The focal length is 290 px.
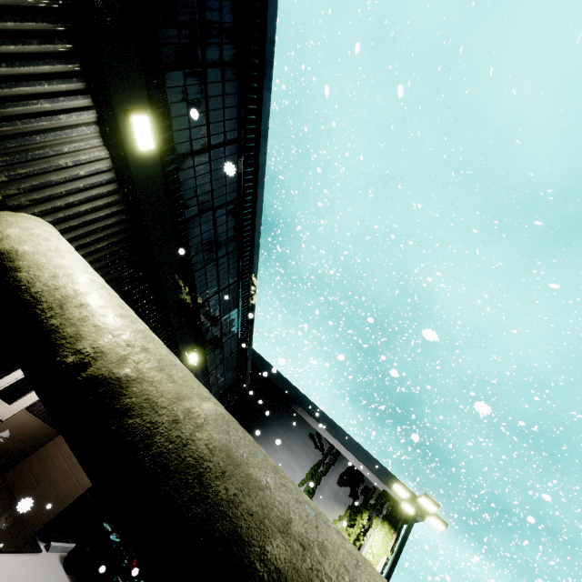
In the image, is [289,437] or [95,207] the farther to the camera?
[289,437]

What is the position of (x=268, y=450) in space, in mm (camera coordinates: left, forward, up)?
(1242, 16219, -8895)

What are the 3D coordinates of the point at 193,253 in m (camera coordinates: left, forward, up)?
(2.16, 6.43, 0.83)

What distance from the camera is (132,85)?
3678 millimetres

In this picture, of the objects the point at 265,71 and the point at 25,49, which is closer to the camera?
the point at 25,49

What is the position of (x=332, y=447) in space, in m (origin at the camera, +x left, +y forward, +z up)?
(-2.37, 16.67, -8.99)

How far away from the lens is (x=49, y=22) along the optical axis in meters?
2.86

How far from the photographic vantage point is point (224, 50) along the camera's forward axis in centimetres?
444

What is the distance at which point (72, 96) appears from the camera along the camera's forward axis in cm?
330

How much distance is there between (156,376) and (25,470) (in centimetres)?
1010

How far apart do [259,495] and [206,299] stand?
633 centimetres

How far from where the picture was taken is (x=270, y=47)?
4684 millimetres

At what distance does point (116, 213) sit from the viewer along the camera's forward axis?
4.46 meters

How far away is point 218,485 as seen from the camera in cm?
194

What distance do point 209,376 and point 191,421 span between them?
8.78 m

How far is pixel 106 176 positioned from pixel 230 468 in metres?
4.09

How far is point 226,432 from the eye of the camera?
2275 mm

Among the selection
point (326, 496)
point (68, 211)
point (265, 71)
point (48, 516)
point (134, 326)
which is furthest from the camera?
point (326, 496)

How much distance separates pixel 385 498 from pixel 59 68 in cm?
1911

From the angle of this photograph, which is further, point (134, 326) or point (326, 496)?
point (326, 496)

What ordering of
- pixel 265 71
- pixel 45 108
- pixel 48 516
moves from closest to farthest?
pixel 45 108 < pixel 265 71 < pixel 48 516

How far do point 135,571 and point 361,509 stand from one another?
11298 millimetres

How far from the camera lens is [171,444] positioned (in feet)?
6.73
